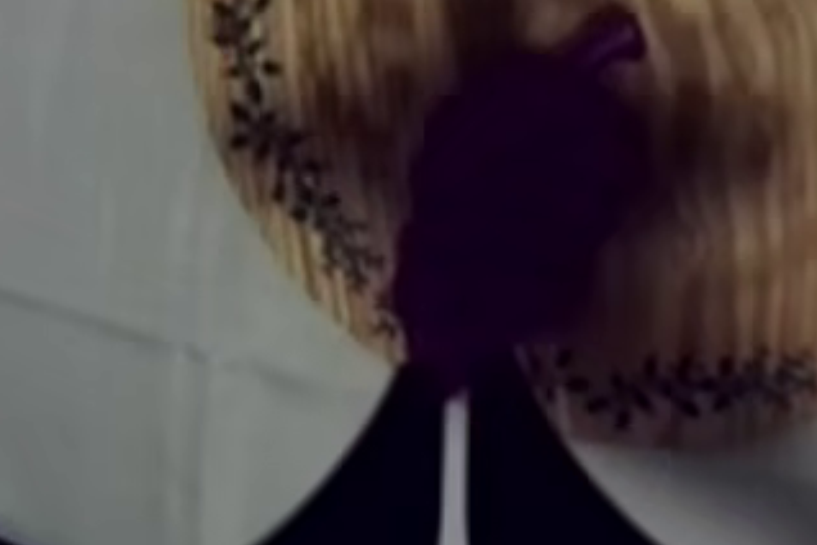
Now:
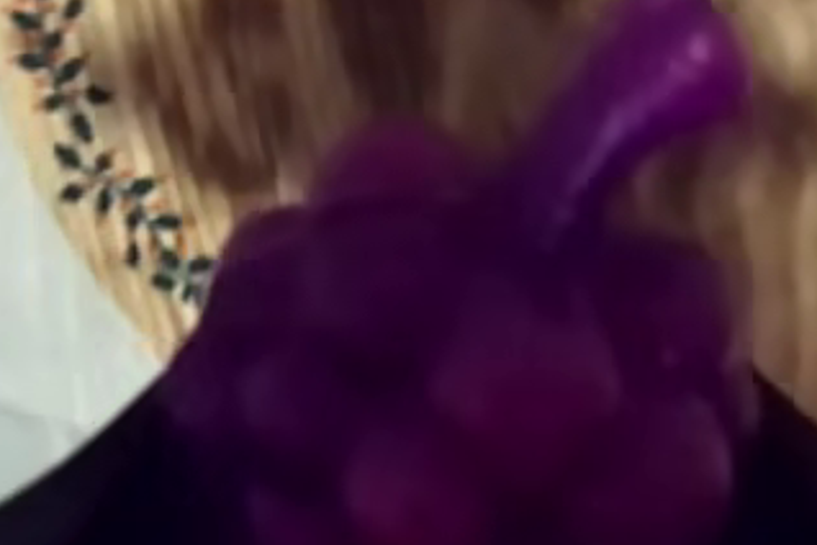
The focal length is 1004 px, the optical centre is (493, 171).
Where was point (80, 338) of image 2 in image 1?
[217, 270]
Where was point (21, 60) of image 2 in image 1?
[216, 38]
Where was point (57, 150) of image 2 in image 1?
[232, 109]
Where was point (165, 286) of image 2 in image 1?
[300, 218]
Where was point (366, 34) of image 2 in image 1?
[472, 35]
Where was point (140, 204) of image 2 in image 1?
[290, 153]
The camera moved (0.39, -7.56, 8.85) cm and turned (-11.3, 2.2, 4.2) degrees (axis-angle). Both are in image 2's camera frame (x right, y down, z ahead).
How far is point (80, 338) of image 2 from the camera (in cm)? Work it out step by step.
Same point in image 1: (217, 270)
Lens distortion: too large to triangulate
Estimated depth ≈ 27.3 cm
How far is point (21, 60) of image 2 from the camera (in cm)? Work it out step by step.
Same point in image 1: (216, 38)
Lens distortion: too large to triangulate
Estimated depth ≈ 23.4 cm
